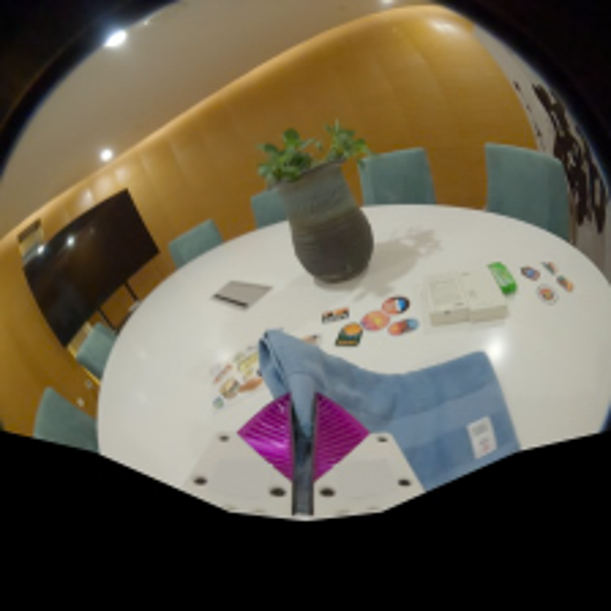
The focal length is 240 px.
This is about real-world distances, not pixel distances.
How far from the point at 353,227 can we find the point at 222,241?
1.702 meters

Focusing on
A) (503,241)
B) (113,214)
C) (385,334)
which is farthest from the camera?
(113,214)

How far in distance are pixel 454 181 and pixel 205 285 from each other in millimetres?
2417

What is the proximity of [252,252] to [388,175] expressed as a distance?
926mm

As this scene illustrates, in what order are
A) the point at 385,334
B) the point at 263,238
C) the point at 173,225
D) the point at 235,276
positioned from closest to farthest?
the point at 385,334, the point at 235,276, the point at 263,238, the point at 173,225

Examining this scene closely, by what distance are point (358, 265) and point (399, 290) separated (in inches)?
4.75

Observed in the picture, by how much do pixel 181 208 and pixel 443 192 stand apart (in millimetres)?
3417

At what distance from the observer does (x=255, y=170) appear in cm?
283.2

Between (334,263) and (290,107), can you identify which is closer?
(334,263)

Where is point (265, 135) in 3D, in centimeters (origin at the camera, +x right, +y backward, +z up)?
(-51.8, -248.9, 220.1)

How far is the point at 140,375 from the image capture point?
2.110ft

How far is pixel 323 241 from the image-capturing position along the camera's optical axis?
1.699 feet

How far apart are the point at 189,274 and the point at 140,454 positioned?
132.0 cm

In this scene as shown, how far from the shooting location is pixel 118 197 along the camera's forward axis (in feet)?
6.827

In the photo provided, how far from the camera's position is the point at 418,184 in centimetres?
110.5

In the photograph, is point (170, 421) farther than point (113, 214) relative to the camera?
No

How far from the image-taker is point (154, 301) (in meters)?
1.367

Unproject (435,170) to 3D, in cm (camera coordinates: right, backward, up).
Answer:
(132.6, -189.2, 137.8)

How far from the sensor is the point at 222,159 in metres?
2.708

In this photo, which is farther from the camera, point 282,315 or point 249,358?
point 282,315

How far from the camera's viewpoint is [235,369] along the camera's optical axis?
0.486 metres

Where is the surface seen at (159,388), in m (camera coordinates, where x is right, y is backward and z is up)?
(-0.402, -0.536, -0.231)

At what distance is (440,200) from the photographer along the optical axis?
6.797 ft
